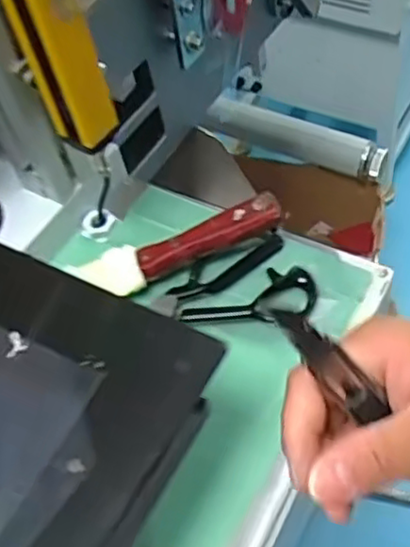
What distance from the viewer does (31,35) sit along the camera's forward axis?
0.405 m

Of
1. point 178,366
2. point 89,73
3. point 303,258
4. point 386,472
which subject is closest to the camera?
point 386,472

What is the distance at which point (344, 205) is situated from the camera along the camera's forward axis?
135.1 cm

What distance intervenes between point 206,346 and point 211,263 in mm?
178

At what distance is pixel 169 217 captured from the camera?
566mm

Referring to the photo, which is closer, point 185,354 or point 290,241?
point 185,354

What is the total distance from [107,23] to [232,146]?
700 millimetres

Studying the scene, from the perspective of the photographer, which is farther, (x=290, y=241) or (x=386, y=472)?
(x=290, y=241)

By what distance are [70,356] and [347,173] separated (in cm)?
99.0

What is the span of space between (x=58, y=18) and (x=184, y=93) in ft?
1.015

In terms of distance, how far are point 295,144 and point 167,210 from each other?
75.2cm

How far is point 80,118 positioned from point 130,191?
0.153 m

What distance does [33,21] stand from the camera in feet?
1.291

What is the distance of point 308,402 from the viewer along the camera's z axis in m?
0.271

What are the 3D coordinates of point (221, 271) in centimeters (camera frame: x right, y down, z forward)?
(1.3, -0.2, 52.0)

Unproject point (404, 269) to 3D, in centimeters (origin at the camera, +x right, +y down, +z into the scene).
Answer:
(60.0, -1.2, 196.7)

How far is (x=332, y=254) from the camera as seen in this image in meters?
0.520

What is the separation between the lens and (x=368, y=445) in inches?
10.33

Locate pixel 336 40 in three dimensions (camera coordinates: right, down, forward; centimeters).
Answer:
(31.3, -55.6, 155.0)

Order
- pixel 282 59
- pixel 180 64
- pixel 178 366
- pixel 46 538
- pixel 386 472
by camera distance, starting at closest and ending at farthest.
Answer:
1. pixel 386 472
2. pixel 46 538
3. pixel 178 366
4. pixel 180 64
5. pixel 282 59

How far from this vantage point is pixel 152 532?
1.339 ft

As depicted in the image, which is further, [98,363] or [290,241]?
[290,241]

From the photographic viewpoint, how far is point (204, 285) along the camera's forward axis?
1.668 feet
